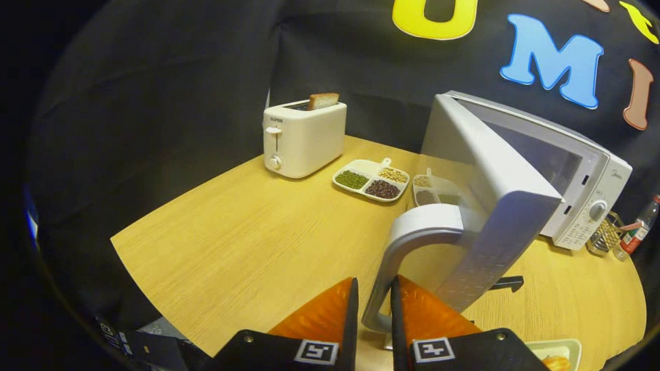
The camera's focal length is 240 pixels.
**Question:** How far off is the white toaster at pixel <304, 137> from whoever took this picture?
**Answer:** Roughly 0.468 m from the viewpoint.

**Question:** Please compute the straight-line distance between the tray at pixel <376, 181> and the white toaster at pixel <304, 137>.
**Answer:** It comes to 0.193 m.

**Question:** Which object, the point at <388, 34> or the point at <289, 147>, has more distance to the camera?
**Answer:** I'd go with the point at <388, 34>.

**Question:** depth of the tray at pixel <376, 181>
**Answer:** It's about 0.520 m away.

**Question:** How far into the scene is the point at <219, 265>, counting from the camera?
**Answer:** Depth: 0.313 m.

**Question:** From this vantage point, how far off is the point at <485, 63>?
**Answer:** Around 0.513 m.

